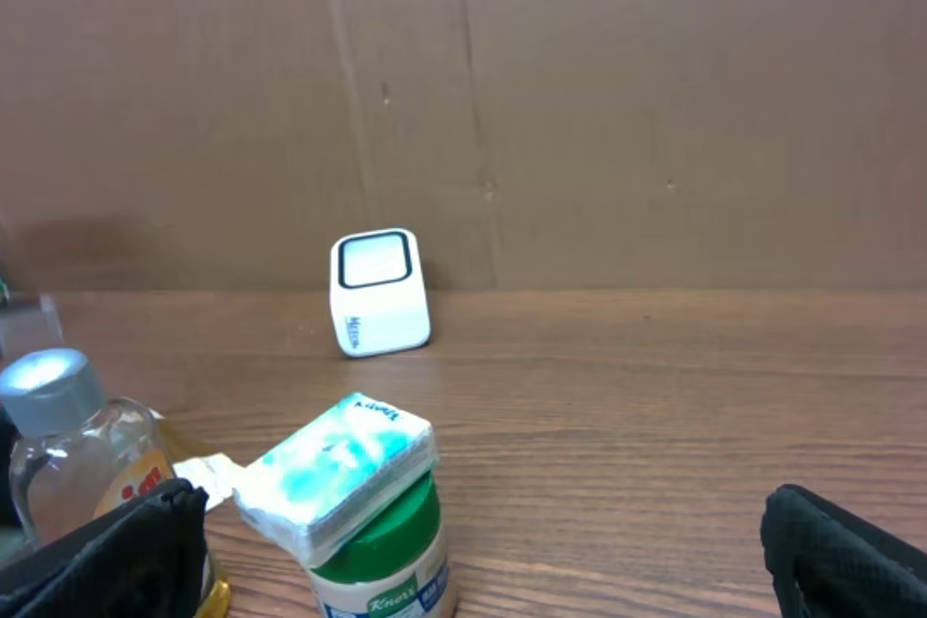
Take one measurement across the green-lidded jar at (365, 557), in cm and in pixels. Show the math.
Real size ≈ 5.8 cm
Edges: (319, 566), (445, 544)
Size in pixels = √((445 − 319)² + (566 − 544)²) = 128 px
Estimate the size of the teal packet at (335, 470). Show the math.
Real size ≈ 7.5 cm
Edges: (263, 534), (403, 410)
Size in pixels = √((403 − 263)² + (534 − 410)²) = 187 px
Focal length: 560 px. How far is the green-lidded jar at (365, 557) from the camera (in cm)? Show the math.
Depth = focal length × real size / size in pixels = 560 × 5.8 / 128 = 25.4 cm
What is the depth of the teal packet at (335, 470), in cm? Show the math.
Depth = focal length × real size / size in pixels = 560 × 7.5 / 187 = 22.5 cm
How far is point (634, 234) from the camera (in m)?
0.59
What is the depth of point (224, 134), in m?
0.66
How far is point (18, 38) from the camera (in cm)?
67.7
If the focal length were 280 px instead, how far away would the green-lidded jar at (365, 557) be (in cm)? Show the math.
Depth = focal length × real size / size in pixels = 280 × 5.8 / 128 = 12.7 cm
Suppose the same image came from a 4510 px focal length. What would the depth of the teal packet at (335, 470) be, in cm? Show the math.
Depth = focal length × real size / size in pixels = 4510 × 7.5 / 187 = 180.9 cm
